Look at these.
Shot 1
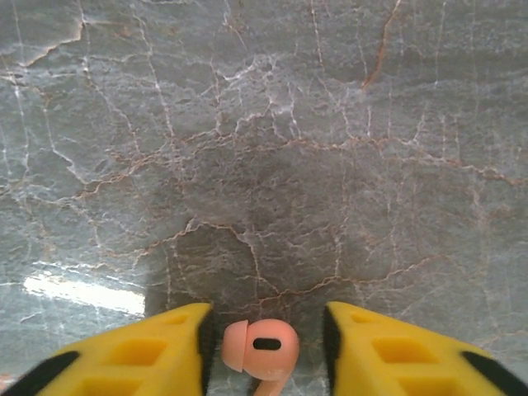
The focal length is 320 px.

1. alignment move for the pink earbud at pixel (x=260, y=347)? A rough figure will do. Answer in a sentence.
You'd go 2 mm to the left and 1 mm down.
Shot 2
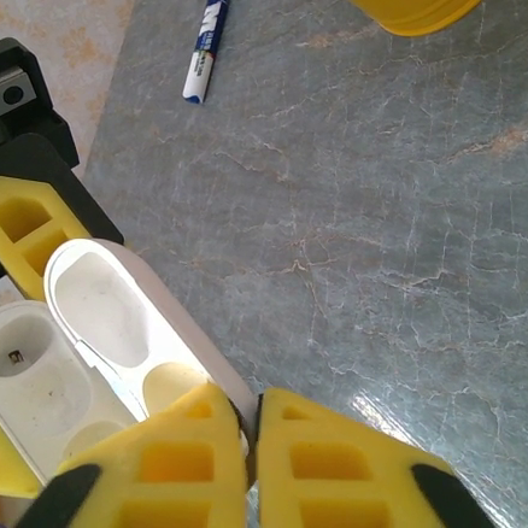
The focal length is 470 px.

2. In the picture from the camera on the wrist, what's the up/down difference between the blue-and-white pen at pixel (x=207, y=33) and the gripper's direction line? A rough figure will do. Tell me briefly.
Estimate: 50 mm up.
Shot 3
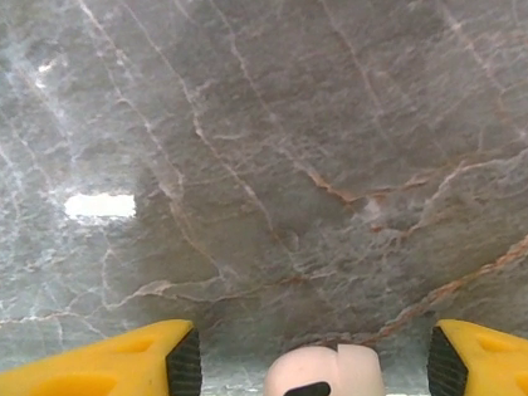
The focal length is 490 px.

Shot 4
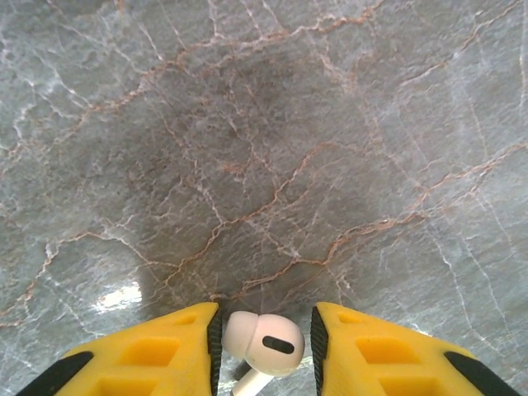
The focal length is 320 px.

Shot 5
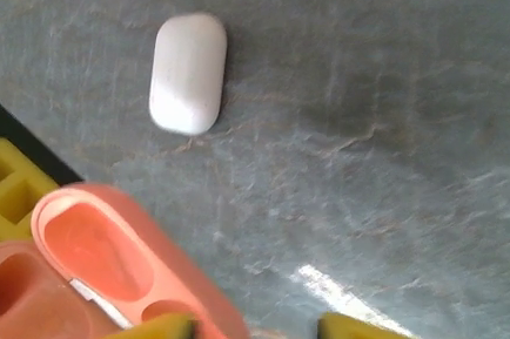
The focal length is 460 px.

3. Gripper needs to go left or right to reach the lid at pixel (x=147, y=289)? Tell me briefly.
Should be left.
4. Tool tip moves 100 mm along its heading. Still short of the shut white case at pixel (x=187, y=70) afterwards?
yes
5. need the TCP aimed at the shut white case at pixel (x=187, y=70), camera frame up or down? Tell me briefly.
Looks like up.
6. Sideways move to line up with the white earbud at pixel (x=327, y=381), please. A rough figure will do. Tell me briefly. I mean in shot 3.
Something like 2 mm to the right.
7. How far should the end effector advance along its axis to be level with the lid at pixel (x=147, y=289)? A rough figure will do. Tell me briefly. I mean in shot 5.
8 mm more.
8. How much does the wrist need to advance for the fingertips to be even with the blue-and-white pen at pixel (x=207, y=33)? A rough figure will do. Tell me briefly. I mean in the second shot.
Close to 400 mm.
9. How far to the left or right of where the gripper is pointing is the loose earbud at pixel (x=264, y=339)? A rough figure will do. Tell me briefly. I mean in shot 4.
Looks like 1 mm to the left.
